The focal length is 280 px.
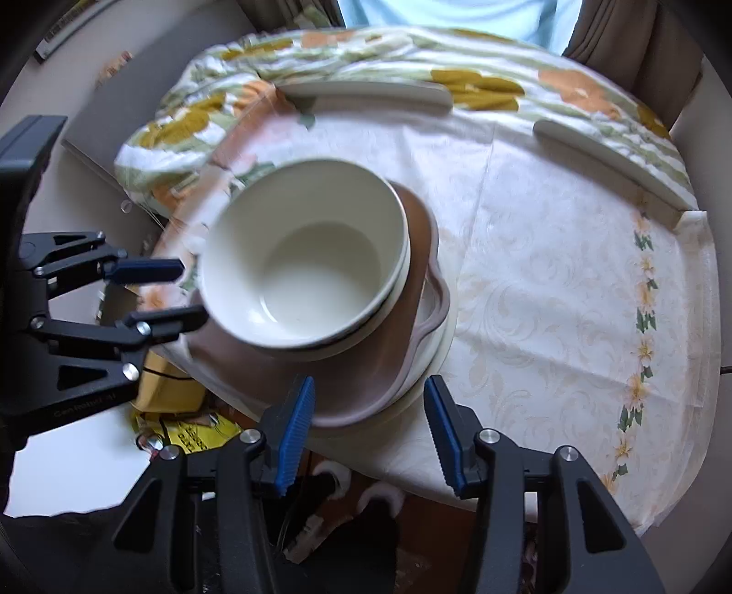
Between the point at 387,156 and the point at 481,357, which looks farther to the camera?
the point at 387,156

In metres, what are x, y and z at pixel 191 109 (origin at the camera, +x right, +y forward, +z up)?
(-0.547, 0.573, 0.631)

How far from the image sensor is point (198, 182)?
0.274 m

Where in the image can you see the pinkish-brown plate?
(366, 389)

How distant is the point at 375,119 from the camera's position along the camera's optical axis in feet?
0.933

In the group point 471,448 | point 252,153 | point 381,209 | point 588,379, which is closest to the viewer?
point 471,448

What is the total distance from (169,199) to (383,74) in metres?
0.694

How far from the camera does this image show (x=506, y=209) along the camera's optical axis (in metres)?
0.230

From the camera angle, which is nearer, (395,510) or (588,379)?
(588,379)

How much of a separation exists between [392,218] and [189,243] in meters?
0.272

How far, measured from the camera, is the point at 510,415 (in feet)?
0.602

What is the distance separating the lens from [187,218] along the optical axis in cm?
28.5

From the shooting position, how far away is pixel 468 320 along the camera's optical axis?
20.9 cm

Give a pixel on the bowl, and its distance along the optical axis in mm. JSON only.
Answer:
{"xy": [307, 256], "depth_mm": 162}

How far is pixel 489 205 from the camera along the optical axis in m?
0.233

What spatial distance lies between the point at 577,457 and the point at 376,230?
0.459 ft

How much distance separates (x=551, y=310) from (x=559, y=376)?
5.6 cm

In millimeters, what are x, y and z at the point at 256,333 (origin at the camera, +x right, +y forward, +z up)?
(-57, 137, -11)

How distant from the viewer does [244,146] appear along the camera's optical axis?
0.304 m
